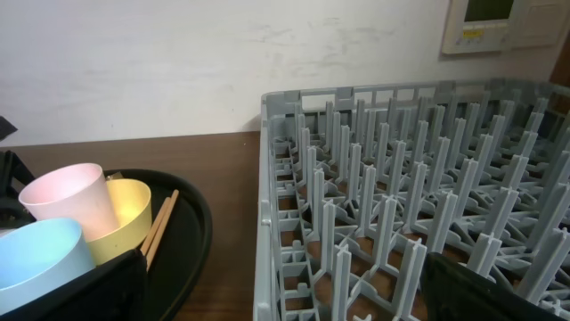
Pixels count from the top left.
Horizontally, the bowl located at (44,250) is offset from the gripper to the left.
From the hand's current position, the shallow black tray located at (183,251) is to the left.
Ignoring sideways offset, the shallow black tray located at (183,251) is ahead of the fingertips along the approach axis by 18.2 cm.
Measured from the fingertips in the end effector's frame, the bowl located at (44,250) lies 21.3 cm to the left, 10.9 cm down and 12.6 cm forward.
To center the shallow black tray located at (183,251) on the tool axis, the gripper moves 11.4 cm to the left and 15.9 cm down.
